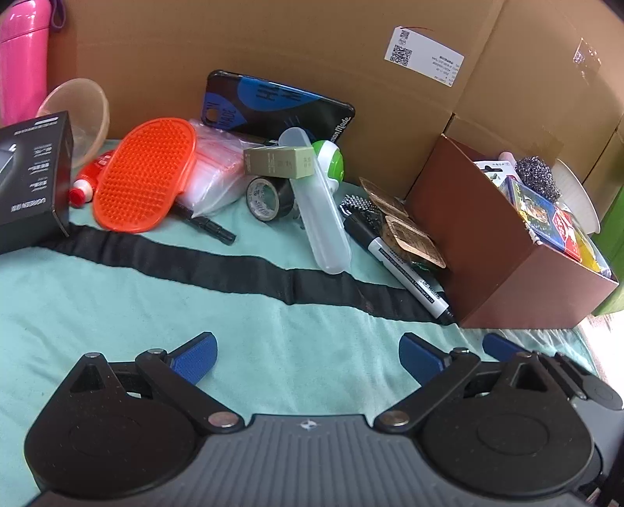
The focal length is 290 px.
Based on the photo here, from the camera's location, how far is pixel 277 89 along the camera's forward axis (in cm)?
20.8

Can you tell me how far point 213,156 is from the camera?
21.7 centimetres

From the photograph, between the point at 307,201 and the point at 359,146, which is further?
the point at 359,146

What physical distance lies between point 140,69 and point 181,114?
6.8cm

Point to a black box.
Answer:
[33, 179]

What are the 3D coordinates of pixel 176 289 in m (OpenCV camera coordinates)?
(-0.081, 0.015, 0.167)

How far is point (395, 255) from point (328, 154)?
0.103 meters

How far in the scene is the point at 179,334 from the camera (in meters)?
0.149

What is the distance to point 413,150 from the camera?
0.286 metres

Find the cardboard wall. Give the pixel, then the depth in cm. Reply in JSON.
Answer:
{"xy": [273, 47], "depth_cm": 20.2}

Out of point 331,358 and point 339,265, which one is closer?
point 331,358

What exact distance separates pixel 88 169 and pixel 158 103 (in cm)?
9.6

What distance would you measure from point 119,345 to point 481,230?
0.265 metres

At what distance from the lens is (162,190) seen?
19.2 cm

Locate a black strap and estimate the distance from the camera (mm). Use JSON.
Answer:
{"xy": [234, 269], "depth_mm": 191}

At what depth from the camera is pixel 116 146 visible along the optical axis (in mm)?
245

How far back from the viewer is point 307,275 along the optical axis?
205mm

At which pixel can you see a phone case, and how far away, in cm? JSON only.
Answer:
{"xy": [277, 109], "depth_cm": 22.9}

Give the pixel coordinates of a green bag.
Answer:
[612, 218]

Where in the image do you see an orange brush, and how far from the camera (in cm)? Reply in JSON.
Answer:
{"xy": [144, 174], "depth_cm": 19.4}

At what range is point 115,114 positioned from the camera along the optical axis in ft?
0.753

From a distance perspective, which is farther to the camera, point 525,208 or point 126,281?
point 525,208

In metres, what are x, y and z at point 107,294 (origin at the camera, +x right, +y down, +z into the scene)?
(-0.123, 0.017, 0.147)
